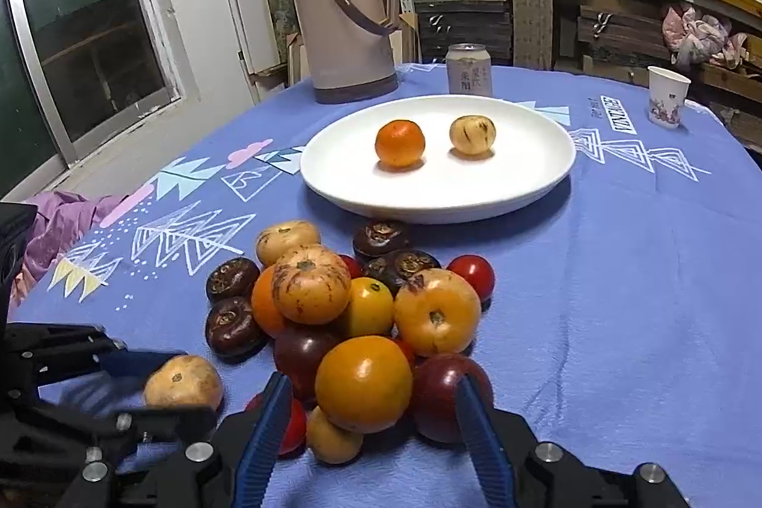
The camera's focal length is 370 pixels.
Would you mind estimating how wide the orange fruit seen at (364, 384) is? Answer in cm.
Roughly 3.7 centimeters.

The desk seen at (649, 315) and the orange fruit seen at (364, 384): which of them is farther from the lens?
The desk.

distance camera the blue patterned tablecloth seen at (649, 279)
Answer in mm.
Roughly 201 millimeters.

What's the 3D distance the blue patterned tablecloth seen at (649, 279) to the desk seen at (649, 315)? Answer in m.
Roughly 0.035 meters.

